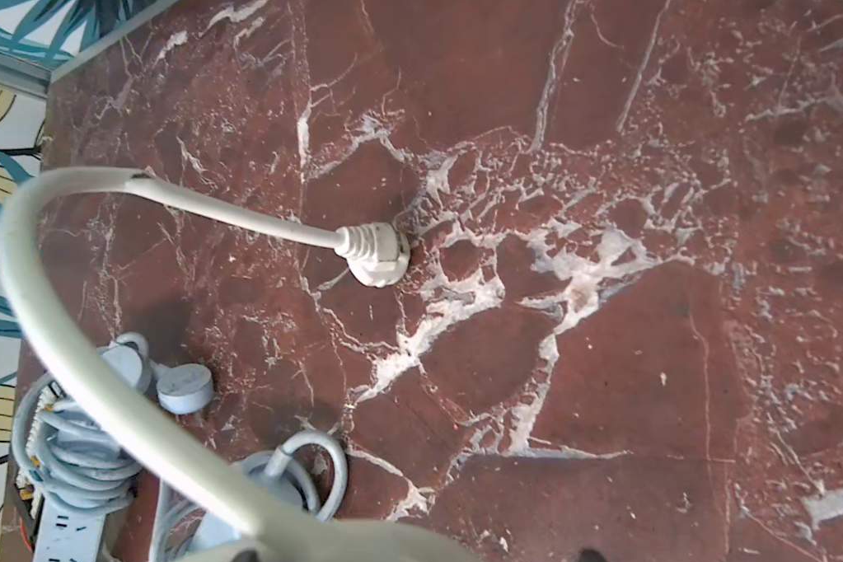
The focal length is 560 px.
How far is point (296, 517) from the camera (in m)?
0.100
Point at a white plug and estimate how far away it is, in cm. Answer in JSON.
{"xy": [373, 246], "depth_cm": 30.4}
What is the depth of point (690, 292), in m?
0.228
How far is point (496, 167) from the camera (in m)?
0.289
